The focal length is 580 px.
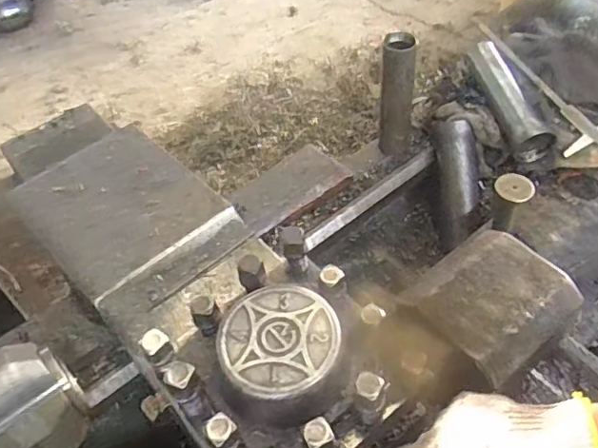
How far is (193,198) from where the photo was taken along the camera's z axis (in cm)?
68.9

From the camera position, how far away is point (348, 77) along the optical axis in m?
2.143

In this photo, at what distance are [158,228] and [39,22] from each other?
2284mm

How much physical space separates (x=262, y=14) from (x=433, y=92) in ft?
5.770

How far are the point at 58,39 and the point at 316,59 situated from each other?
1.098 m

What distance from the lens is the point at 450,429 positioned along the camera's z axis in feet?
1.140

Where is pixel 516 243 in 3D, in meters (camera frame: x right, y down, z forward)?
(0.212, 0.019, 0.562)

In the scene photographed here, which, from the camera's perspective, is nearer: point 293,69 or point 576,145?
point 576,145

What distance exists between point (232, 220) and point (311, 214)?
0.125 metres

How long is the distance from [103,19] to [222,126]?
1050mm

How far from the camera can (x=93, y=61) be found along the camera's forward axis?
94.01 inches

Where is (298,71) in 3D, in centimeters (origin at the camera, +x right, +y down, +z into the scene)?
(-0.1, -58.6, 223.0)

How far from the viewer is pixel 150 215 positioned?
68.1cm

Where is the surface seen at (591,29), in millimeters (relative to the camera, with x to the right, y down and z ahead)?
(410, -272, 793)

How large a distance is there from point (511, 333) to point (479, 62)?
1.479ft

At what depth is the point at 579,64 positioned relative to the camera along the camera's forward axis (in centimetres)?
74.0

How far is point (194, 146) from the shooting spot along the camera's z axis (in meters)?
1.931

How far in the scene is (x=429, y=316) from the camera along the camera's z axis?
1.720 feet

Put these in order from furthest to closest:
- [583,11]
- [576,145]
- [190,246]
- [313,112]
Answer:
1. [313,112]
2. [583,11]
3. [576,145]
4. [190,246]

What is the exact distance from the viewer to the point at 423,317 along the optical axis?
20.66 inches

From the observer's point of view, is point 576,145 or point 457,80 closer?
point 576,145

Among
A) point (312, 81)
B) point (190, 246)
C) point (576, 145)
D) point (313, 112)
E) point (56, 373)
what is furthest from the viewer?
point (312, 81)

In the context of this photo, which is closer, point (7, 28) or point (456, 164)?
point (456, 164)
